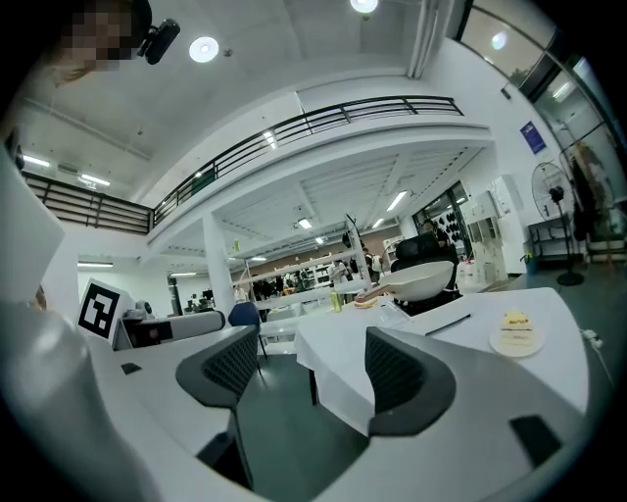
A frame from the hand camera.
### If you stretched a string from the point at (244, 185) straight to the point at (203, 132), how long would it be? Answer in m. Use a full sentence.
Measured in 3D, the distance from the point at (244, 185) to the point at (203, 132) is 2.7 m.

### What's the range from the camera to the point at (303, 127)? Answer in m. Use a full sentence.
The point at (303, 127) sits 2.1 m from the camera.

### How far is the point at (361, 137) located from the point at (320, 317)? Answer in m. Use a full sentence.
The distance from the point at (361, 137) to the point at (320, 317) is 2.3 m.

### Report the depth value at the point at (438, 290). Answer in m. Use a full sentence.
The point at (438, 290) sits 0.4 m from the camera.

